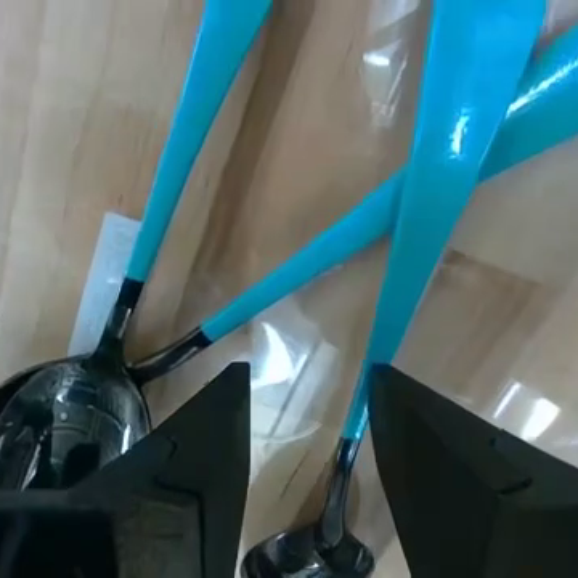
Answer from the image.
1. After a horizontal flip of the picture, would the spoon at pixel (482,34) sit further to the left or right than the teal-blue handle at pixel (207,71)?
Left.
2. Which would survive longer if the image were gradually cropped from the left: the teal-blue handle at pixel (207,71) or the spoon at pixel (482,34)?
The spoon.
